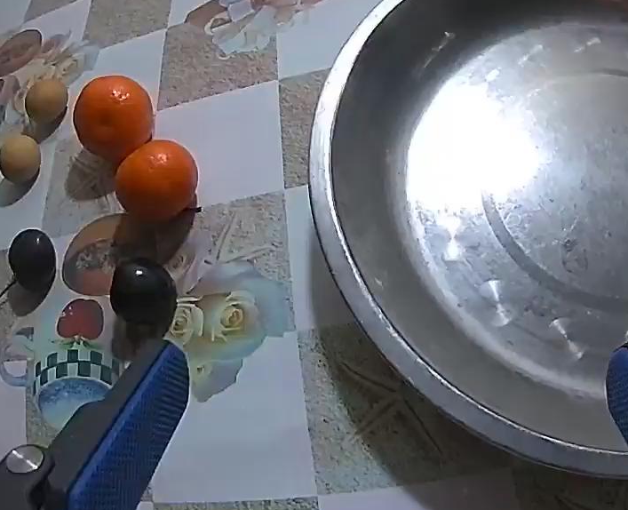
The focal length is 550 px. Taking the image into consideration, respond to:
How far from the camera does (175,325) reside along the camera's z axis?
219 mm

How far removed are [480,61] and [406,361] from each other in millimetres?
146

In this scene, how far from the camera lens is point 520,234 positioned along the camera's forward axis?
0.197 m

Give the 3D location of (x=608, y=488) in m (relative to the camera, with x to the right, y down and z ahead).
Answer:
(0.095, 0.082, 0.153)

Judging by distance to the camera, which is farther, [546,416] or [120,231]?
[120,231]

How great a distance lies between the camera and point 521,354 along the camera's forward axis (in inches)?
7.07

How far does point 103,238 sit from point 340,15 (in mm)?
161

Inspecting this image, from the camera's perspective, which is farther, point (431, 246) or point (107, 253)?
point (107, 253)

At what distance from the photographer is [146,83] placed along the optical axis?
0.908ft

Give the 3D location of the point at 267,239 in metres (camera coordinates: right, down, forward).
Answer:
(-0.019, -0.006, 0.223)

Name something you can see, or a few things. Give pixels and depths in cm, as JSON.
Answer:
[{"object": "steel bowl", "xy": [361, 83], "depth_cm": 20.8}]

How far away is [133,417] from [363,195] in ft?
0.419

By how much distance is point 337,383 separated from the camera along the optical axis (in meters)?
0.194

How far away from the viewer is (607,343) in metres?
0.172

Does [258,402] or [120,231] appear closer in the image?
[258,402]

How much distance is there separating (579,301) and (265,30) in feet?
0.666

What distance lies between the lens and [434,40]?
22.4 centimetres

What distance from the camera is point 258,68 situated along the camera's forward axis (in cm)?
25.9
